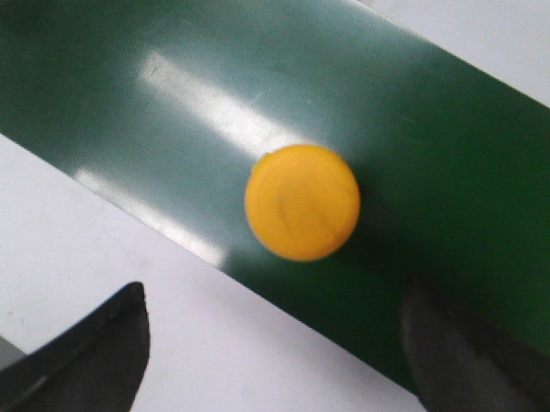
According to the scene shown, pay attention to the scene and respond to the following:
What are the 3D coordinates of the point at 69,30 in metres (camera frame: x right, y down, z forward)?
(-0.105, -0.085, 0.220)

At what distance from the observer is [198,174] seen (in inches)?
8.50

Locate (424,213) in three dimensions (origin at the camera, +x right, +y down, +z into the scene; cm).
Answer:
(7.3, 0.8, 20.5)

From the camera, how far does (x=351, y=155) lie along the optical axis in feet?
0.68

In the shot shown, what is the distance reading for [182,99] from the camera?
215 mm

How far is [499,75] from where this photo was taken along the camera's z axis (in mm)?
264

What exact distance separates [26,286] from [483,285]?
0.960 ft

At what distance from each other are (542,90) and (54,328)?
0.36 metres

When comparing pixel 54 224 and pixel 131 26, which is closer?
pixel 131 26

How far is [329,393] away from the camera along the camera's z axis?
0.28m

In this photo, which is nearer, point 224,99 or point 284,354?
point 224,99

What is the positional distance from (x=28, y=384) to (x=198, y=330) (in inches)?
9.15

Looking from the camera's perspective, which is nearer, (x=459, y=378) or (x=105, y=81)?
(x=459, y=378)

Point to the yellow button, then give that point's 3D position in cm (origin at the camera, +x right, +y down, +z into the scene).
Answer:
(301, 202), at (1.0, 0.2, 15.5)

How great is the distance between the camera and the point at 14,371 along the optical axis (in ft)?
0.25

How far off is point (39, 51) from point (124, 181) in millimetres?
81

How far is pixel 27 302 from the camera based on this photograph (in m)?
0.30

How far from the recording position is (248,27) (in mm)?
210
